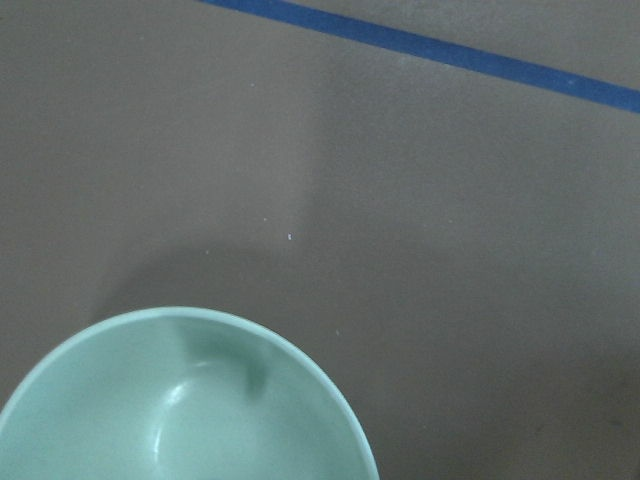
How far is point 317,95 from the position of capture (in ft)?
0.69

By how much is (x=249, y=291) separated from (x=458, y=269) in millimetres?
93

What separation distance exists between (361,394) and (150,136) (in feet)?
0.49

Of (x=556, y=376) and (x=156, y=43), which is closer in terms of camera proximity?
(x=556, y=376)

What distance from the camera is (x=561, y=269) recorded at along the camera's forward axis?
20.0cm

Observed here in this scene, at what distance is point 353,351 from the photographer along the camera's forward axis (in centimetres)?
20.2

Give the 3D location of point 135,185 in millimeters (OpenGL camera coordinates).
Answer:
(-86, 24, -213)

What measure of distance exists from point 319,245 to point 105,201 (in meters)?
0.10

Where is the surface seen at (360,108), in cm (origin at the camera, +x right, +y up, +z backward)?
(1.8, 5.9, -20.9)

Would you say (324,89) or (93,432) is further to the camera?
(324,89)

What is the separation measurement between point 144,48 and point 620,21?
0.22 m

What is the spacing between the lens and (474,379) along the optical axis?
0.20 meters

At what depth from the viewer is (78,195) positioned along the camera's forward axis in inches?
8.43

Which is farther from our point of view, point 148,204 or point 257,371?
point 148,204

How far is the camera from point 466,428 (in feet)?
0.65

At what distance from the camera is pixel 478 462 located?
196mm

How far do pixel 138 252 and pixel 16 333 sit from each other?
0.222 ft

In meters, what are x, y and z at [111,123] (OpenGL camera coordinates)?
(-0.098, 0.054, -0.216)

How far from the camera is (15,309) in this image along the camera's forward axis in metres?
0.21

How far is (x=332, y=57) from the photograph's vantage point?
0.21 meters

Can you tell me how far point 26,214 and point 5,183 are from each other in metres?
0.02
